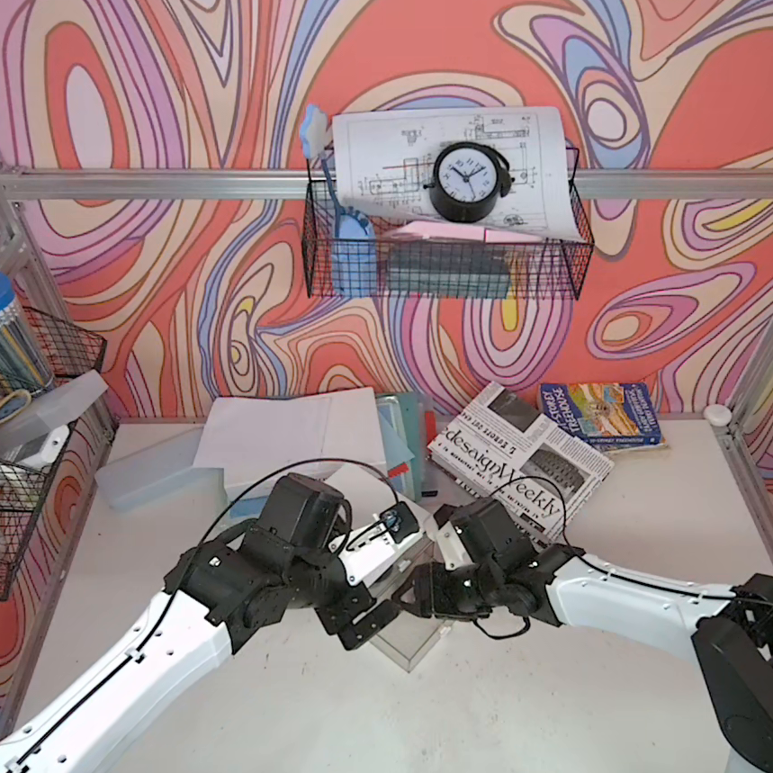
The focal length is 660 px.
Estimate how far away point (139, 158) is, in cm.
90.6
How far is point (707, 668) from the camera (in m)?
0.501
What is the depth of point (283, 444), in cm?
110.9
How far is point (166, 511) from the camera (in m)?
1.109
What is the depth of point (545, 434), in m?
1.095
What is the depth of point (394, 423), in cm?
116.7
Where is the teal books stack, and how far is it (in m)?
(410, 452), 1.115 m
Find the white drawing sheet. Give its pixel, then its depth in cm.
(382, 159), 85.3 cm
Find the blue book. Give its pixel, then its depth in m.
(618, 415), 1.165 m
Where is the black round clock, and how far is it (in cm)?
(469, 179), 81.2 cm
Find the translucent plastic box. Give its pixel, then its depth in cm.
(148, 463), 116.1 cm
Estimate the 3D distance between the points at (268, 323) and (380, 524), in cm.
59.2
